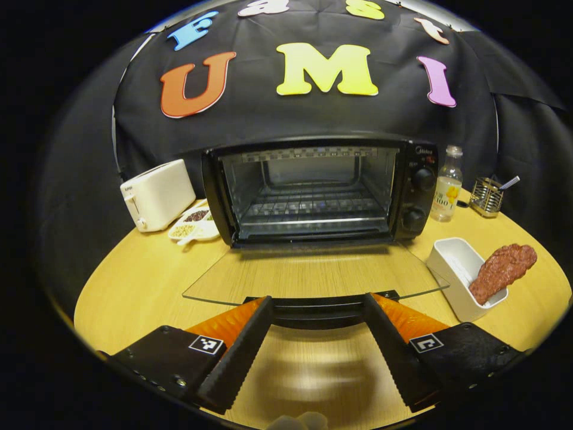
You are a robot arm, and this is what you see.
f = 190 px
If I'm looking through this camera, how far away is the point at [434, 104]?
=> 0.431 m.
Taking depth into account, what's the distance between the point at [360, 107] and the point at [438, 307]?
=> 0.623 m.
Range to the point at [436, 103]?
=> 0.424 m.
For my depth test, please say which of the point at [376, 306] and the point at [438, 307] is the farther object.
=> The point at [438, 307].
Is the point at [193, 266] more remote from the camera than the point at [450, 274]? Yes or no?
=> Yes.
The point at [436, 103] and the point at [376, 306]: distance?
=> 0.802 m.
